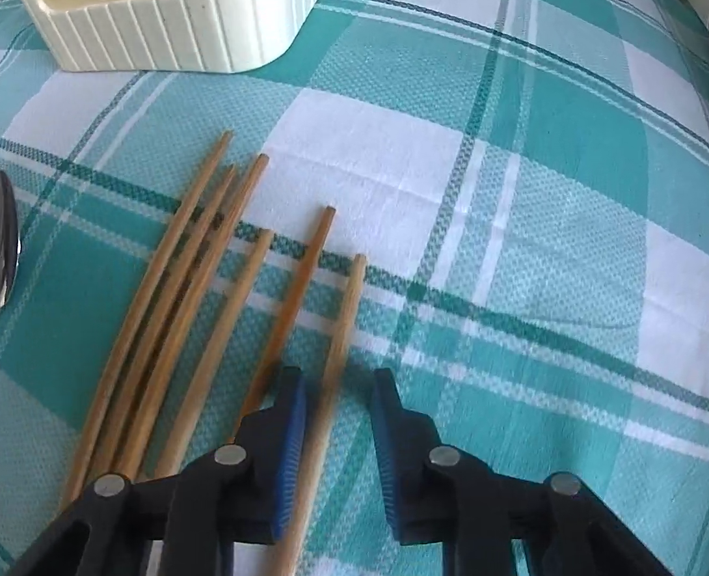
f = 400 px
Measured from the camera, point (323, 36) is 18 centimeters away.
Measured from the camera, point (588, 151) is 16 centimeters away.
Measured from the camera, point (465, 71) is 18 centimeters away.
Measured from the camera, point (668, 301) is 14 centimeters away.
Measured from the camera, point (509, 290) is 14 centimeters away.
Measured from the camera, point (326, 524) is 11 centimeters away.
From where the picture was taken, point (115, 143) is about 15 centimeters away.
